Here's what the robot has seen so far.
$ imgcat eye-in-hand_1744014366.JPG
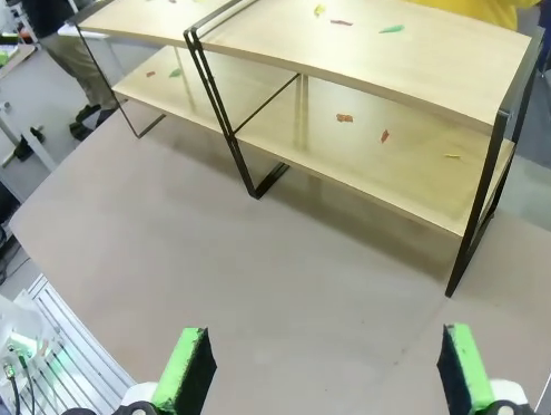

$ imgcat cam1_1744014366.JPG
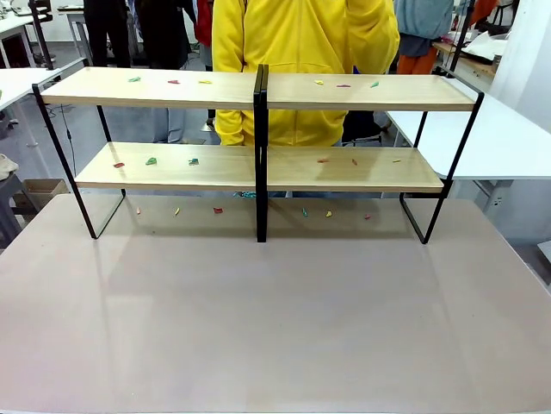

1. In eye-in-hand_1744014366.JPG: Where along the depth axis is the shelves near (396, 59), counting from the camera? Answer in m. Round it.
0.40 m
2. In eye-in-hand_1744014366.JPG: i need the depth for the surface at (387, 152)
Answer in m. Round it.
0.56 m
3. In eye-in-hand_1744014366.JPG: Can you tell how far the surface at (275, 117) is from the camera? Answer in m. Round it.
0.65 m
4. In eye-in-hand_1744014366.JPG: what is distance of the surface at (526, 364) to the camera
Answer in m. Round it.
0.47 m
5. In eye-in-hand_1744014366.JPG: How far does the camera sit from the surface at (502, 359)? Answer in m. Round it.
0.49 m
